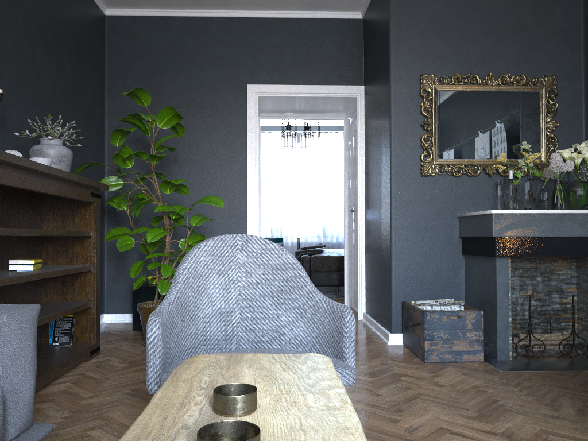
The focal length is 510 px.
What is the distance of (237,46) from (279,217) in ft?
15.7

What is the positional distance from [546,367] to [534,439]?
1.25 metres

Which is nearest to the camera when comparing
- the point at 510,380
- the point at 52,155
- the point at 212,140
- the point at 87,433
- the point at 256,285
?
the point at 256,285

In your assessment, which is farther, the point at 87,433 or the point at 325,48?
the point at 325,48

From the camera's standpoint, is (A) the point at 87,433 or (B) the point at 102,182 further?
(B) the point at 102,182

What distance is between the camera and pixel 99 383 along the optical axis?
279 cm

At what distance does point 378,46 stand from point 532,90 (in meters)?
1.27

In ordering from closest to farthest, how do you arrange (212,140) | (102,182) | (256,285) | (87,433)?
(256,285) → (87,433) → (102,182) → (212,140)

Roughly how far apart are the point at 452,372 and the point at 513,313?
3.61 ft

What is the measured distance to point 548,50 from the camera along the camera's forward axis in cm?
389

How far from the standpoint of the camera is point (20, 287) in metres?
3.17

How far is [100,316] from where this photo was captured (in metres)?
4.74

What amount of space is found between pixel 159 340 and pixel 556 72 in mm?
3739

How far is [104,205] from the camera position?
4865mm

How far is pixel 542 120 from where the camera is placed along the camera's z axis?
3852 mm

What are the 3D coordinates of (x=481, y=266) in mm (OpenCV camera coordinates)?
(1299, 264, 3527)

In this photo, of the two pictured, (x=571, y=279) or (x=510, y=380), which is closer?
(x=510, y=380)

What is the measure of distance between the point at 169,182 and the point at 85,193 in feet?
2.17

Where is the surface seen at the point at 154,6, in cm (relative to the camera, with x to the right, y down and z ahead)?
(-132, -211, 484)

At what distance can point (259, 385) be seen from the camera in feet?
2.81

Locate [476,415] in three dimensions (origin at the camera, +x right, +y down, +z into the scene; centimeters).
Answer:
(81, 83, 228)

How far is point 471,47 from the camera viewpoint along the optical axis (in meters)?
3.87

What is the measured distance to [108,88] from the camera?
4895mm
